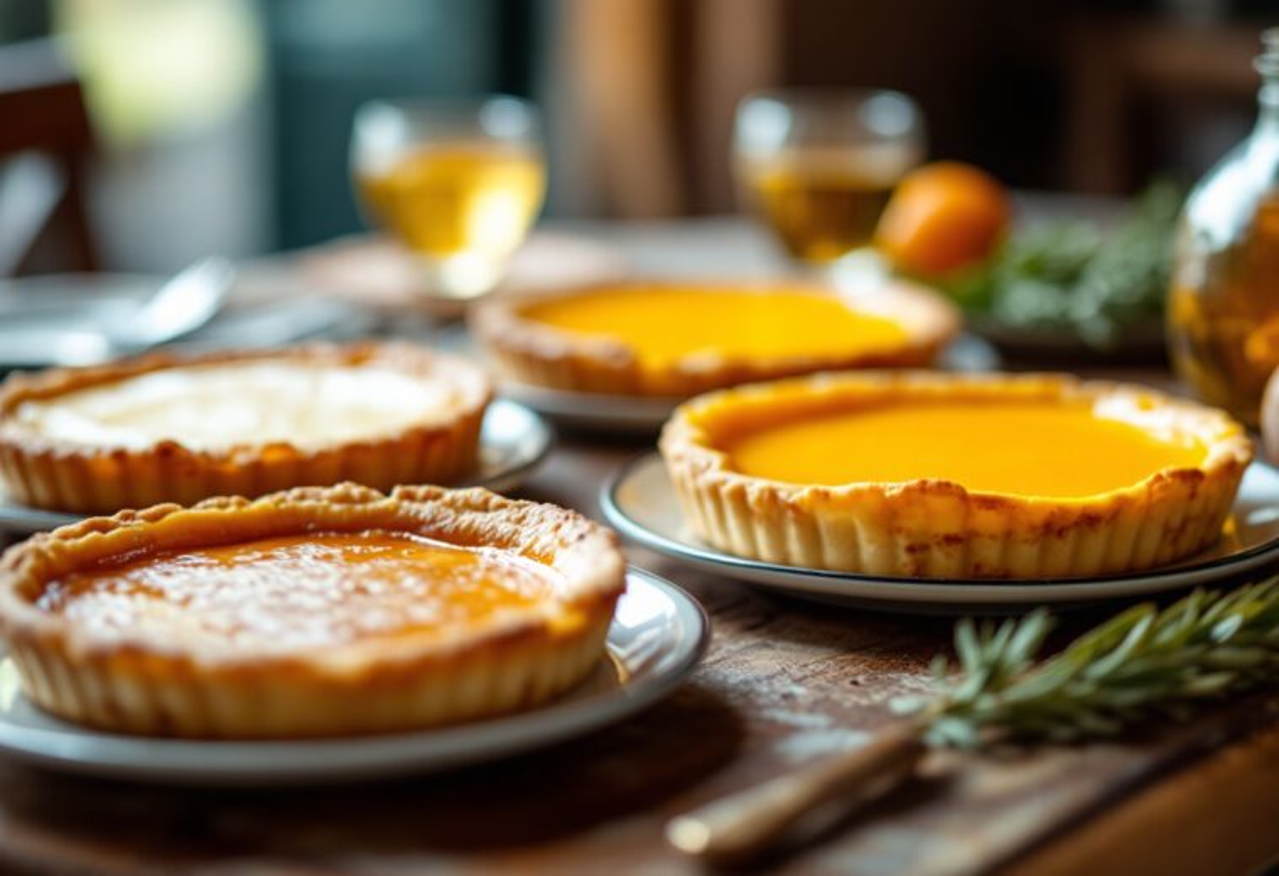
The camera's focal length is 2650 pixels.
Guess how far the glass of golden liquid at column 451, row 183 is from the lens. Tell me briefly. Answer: Depth: 1.20 meters.
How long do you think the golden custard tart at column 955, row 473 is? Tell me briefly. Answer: About 0.18 meters.
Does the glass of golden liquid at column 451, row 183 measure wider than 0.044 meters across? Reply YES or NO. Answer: YES
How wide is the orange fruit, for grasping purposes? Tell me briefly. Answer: I'd say 0.06 meters.
